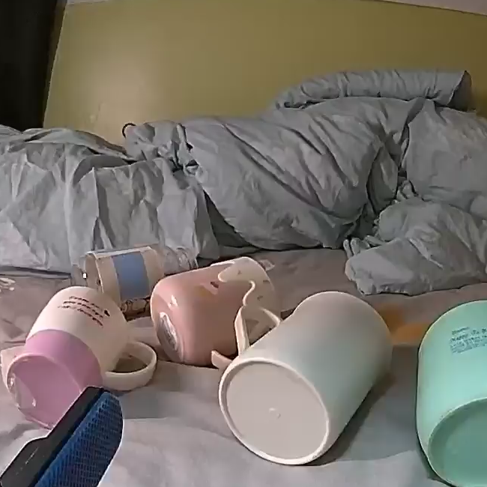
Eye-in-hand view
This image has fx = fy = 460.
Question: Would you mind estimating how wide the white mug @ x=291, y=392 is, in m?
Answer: 0.070

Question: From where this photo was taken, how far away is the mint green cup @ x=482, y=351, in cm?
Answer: 23.2

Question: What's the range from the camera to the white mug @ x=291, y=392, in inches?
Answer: 9.5

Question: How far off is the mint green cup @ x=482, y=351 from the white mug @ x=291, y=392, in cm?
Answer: 10.6

